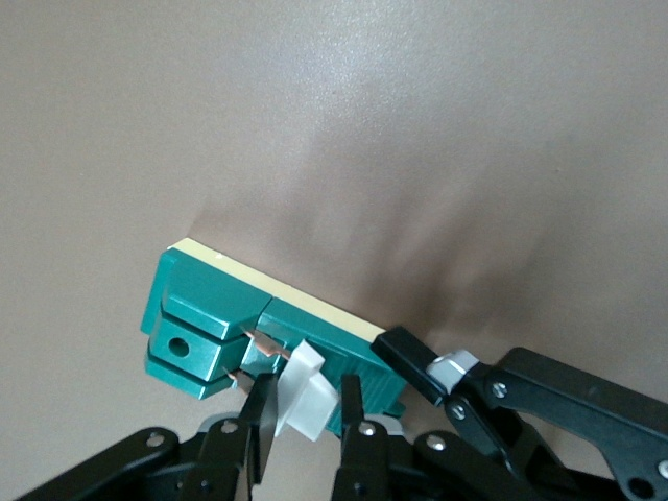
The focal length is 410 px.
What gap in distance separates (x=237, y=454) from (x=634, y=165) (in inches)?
6.86

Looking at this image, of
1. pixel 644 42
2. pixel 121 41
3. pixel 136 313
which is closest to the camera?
pixel 644 42

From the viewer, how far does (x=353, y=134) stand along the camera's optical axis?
16.9cm

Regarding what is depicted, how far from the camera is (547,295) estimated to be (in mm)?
175

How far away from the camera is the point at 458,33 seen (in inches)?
6.06

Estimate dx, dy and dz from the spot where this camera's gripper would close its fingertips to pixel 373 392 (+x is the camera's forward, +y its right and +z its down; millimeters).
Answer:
(5, 26, -1)

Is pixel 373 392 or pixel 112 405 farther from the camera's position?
pixel 112 405

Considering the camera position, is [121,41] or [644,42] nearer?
[644,42]

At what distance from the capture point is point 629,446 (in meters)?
0.114

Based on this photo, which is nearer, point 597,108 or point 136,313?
point 597,108

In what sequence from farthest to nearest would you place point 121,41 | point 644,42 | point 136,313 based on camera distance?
1. point 136,313
2. point 121,41
3. point 644,42

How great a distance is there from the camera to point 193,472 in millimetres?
90

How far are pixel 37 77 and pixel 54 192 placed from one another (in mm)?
52

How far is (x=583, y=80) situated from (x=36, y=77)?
0.767 ft

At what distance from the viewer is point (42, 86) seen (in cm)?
18.3

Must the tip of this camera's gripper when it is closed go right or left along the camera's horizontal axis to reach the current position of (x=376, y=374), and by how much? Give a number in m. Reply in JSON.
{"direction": "right", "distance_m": 0.027}

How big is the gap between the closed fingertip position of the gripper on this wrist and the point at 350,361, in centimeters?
2.2

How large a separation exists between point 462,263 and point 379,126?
0.069m

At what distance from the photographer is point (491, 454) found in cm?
13.8

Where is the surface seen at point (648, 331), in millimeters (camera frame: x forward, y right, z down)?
(173, 135, 34)

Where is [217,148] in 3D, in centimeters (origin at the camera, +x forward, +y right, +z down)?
(18.0, -5.3, -4.6)

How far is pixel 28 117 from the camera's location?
0.188 metres

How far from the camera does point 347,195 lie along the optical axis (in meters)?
0.177

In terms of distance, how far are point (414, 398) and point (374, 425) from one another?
0.289 feet

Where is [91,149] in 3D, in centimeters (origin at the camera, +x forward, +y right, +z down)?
(18.8, -11.5, -4.8)

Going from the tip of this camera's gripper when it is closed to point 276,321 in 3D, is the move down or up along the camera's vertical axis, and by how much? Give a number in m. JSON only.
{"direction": "up", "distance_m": 0.031}

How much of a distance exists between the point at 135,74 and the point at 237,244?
87 millimetres
